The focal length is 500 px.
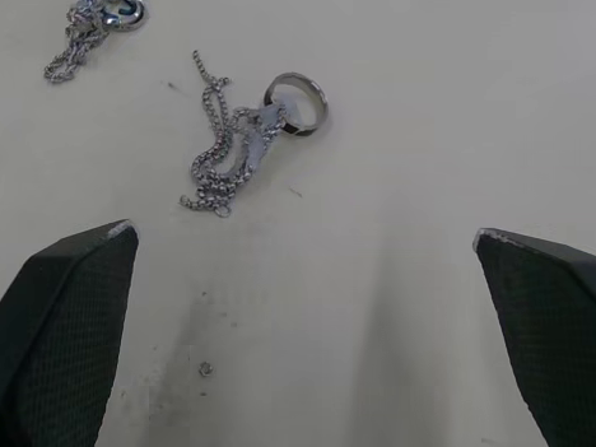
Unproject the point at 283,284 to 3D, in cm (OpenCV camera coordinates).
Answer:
(-0.4, 1.6, 13.1)

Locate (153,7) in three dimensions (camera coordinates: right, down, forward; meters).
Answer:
(-0.053, -0.079, 0.175)

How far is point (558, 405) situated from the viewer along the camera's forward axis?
7.9cm

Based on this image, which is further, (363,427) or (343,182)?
(343,182)

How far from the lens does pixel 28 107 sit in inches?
5.64

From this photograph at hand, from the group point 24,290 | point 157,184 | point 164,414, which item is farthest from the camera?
point 157,184

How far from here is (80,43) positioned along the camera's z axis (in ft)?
0.52

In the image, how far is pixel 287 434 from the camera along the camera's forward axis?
0.11 meters

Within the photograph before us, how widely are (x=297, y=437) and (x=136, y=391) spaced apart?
0.122 feet

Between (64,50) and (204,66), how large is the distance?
0.152 ft

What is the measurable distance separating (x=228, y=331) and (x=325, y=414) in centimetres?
2.9

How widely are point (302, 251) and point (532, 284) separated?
0.06 m

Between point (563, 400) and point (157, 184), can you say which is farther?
point (157, 184)

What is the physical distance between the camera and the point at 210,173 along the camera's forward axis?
142mm

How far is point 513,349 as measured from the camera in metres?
0.09

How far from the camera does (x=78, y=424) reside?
71mm

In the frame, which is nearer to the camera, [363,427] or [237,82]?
[363,427]

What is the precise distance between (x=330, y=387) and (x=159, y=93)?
4.03 inches

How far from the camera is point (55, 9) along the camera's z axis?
0.17 meters

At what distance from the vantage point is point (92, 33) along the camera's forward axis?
0.527 feet

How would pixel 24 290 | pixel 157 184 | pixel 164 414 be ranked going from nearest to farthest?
pixel 24 290 → pixel 164 414 → pixel 157 184

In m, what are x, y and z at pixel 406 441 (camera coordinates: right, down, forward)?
(0.025, 0.050, 0.117)
